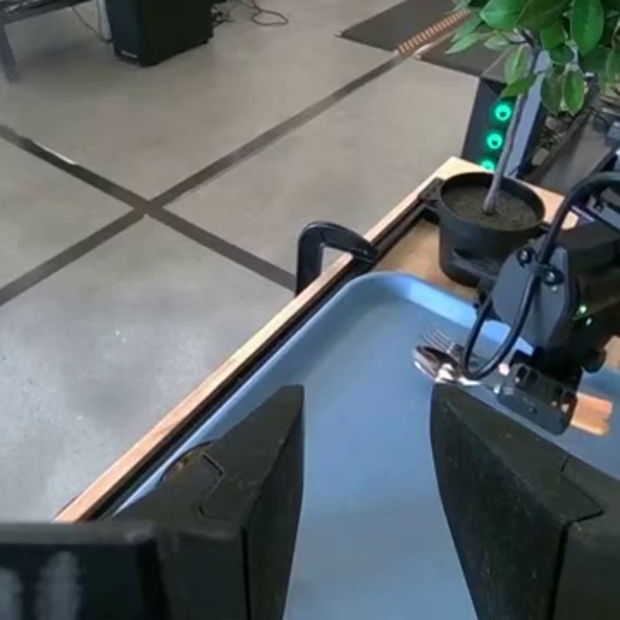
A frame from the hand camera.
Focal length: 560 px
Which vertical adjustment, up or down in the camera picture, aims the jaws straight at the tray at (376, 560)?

down

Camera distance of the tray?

43.6 cm

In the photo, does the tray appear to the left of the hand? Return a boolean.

false

